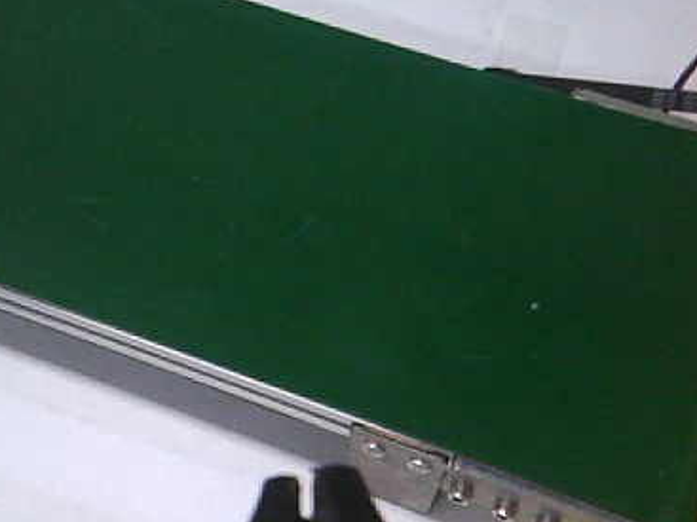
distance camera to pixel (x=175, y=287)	12.5 in
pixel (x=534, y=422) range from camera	11.7 in
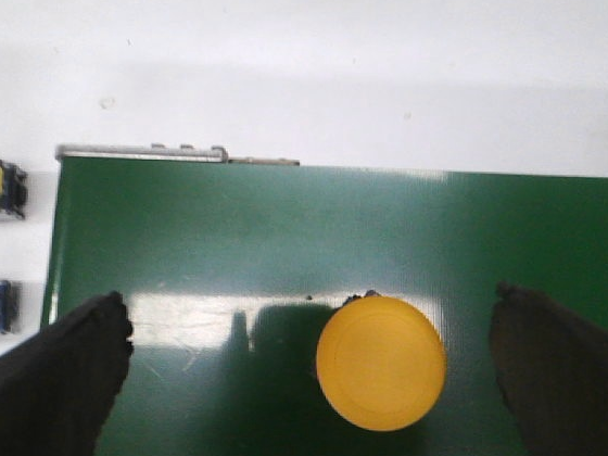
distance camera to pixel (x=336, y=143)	12.4 in
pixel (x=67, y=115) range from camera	12.6 in
